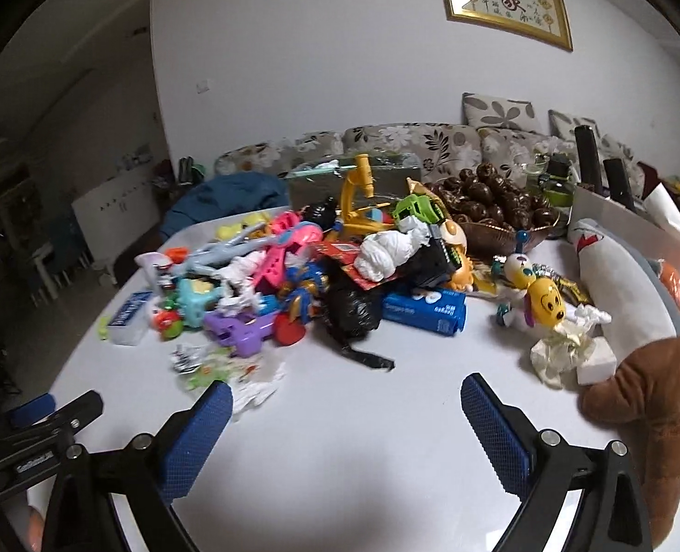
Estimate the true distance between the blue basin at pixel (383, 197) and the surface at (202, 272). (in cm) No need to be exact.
Not in the image.
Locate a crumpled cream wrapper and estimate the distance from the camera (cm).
(559, 356), 18 cm
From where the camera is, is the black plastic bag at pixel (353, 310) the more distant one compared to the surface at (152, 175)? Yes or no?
No.
